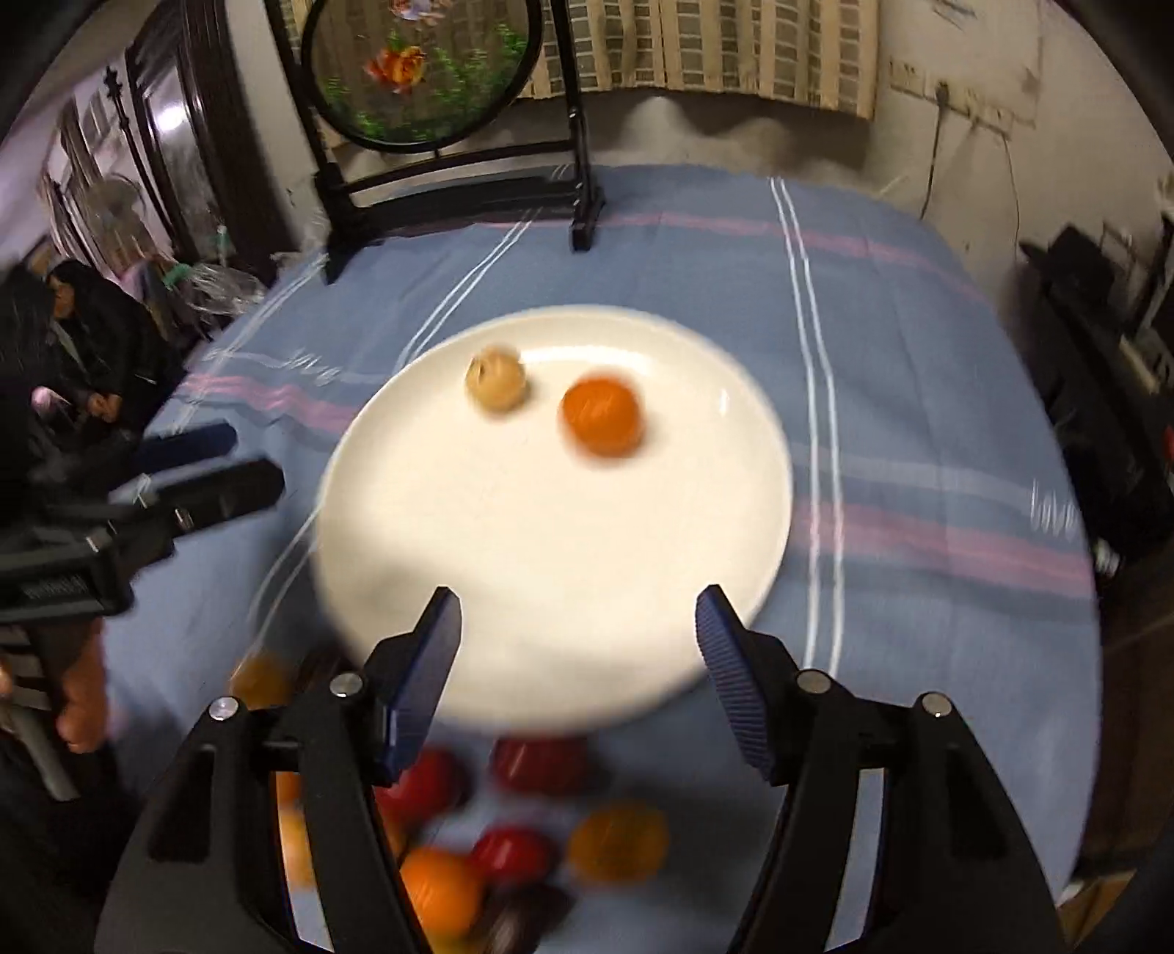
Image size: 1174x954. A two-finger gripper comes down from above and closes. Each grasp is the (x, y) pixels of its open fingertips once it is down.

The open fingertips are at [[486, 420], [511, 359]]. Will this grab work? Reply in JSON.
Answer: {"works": true}

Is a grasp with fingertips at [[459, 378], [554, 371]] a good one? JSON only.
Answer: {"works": true}

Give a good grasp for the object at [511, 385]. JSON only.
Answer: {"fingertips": [[456, 407], [542, 372]]}

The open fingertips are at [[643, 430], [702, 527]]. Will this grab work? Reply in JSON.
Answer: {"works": false, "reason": "finger_hits_object"}

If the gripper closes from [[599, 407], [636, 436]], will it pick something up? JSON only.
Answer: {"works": false, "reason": "too_narrow"}

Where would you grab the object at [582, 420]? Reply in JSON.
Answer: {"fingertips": [[549, 441], [661, 421]]}

